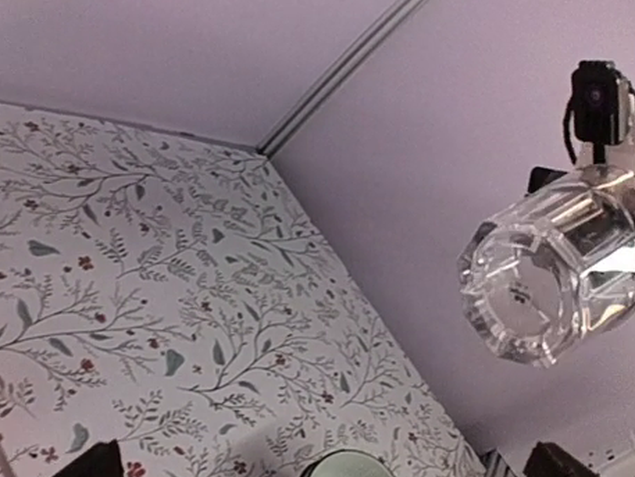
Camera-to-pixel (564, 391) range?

The camera is 69.0 cm from pixel (564, 391).

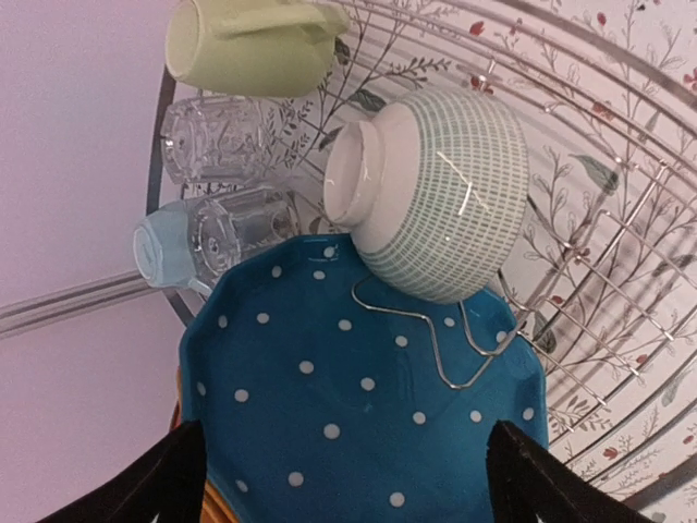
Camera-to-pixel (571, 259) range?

The camera is 20.0 cm from pixel (571, 259).

